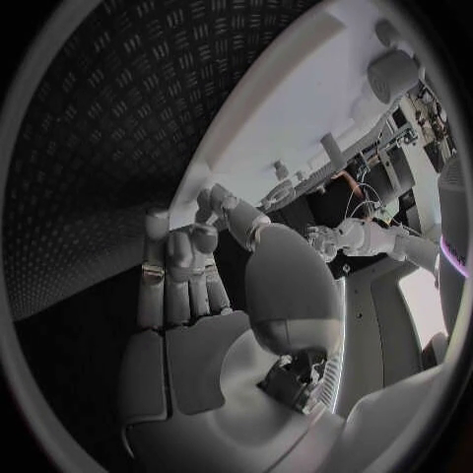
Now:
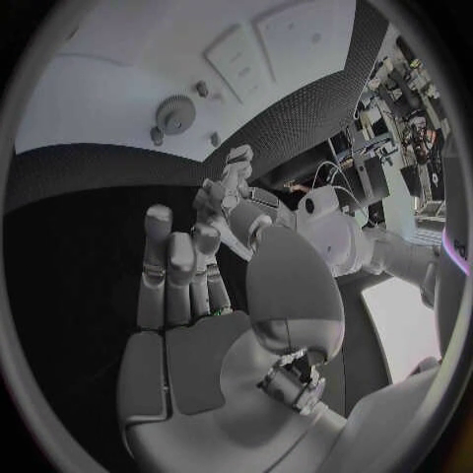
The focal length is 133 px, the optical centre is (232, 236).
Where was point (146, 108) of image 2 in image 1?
[267, 190]
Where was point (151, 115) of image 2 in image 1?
[267, 192]
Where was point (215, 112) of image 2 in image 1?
[297, 179]
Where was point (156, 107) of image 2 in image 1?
[272, 188]
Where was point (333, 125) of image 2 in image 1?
[363, 146]
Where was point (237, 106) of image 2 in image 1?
[309, 171]
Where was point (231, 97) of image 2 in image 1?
[308, 170]
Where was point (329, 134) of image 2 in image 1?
[359, 151]
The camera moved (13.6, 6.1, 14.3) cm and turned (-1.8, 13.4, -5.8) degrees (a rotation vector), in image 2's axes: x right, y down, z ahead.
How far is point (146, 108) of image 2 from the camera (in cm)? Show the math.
Match in image 1: (267, 190)
Lens distortion: too large to triangulate
Depth by eye ≈ 12.6 cm
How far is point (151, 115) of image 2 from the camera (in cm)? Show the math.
Match in image 1: (267, 192)
Lens distortion: too large to triangulate
Depth by eye ≈ 14.1 cm
